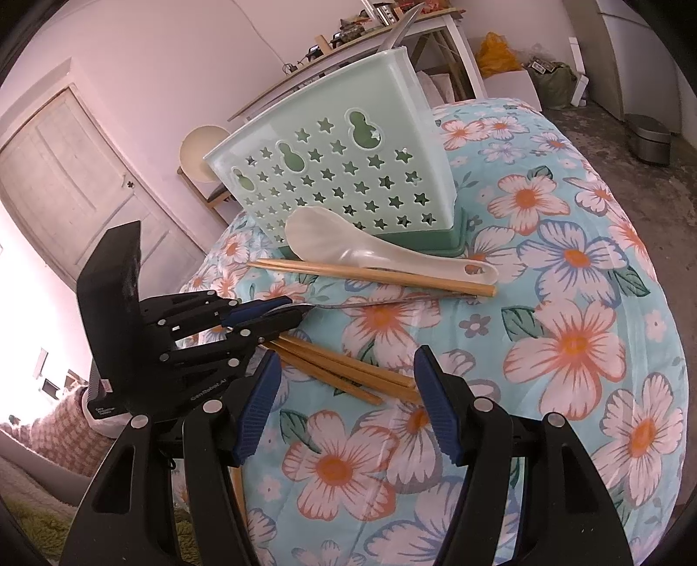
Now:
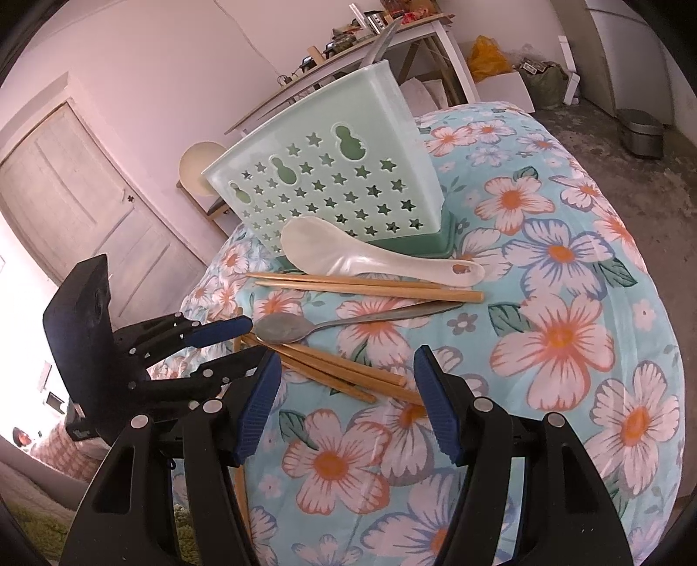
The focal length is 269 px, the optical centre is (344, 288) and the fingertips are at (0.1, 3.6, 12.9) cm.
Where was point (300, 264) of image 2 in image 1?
[304, 255]
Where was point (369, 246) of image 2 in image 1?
[377, 240]
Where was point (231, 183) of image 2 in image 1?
[234, 169]
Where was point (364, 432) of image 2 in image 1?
[370, 436]
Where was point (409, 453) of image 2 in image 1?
[417, 459]
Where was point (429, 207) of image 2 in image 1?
[444, 202]
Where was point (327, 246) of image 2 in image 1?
[333, 238]
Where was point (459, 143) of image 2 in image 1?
[471, 138]
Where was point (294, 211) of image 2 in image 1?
[300, 200]
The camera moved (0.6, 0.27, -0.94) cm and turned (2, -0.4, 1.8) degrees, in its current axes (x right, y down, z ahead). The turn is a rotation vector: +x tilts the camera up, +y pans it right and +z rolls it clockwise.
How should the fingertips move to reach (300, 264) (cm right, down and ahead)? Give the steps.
Match in image 1: (304, 255)
Lens distortion: small
Corrected for the turn = (304, 255) rotated by (-2, 0.4, -1.8) degrees = (305, 266)
Parallax in x = 305 - 300 = 5 px, too small to triangulate
Depth ≈ 23.9 cm
Right of the camera = (x - centre x) · depth / focal length = (300 - 344) · 23.9 / 269 = -3.9 cm
Down from the camera = (y - centre y) · depth / focal length = (264 - 288) · 23.9 / 269 = -2.1 cm
From the fingertips = (right, down, depth) - fingertips = (-3.9, -2.1, 23.9) - (0.1, 3.6, 12.9) = (-4.0, -5.7, 11.0) cm
Between the fingers? no
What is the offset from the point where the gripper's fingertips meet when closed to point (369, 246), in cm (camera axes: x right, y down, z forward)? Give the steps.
Match in image 1: (377, 240)
Lens distortion: small
Corrected for the turn = (377, 240) rotated by (-2, 0.4, -1.8) degrees = (377, 249)
Parallax in x = 377 - 369 = 8 px, too small to triangulate
Depth ≈ 19.9 cm
Right of the camera = (x - centre x) · depth / focal length = (369 - 344) · 19.9 / 269 = 1.8 cm
Down from the camera = (y - centre y) · depth / focal length = (246 - 288) · 19.9 / 269 = -3.1 cm
From the fingertips = (right, down, depth) - fingertips = (1.8, -3.1, 19.9) - (0.1, 3.6, 12.9) = (1.7, -6.7, 7.0) cm
Between the fingers? no
